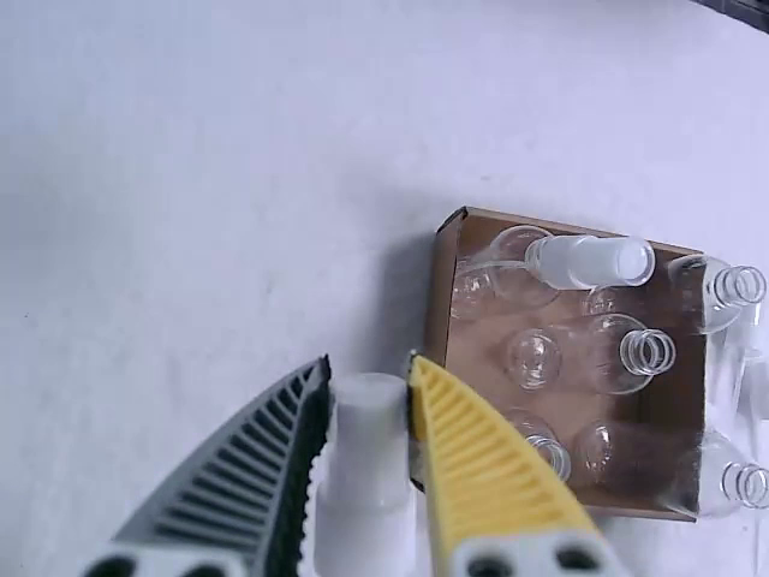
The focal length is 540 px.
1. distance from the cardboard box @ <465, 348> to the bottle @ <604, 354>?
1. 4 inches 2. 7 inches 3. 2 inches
1. 4 inches
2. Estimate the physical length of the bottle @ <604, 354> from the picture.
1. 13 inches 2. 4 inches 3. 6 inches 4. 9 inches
2. 4 inches
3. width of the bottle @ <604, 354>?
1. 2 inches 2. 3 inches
1. 2 inches
